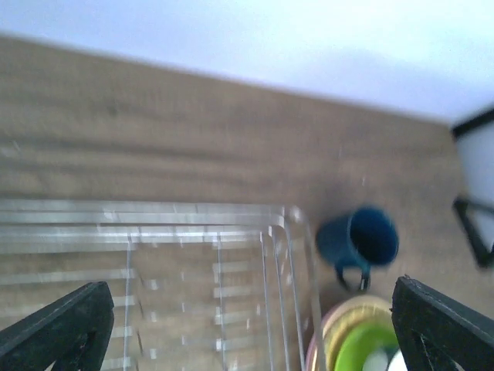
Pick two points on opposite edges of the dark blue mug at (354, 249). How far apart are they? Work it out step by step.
Actual span ≈ 10.4 cm
Edge pixels: (333, 264), (393, 223)
Span in the image = √((393 - 333)² + (264 - 223)²) = 73 px
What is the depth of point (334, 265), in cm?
45.9
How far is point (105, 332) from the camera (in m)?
0.091
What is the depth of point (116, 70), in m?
0.433
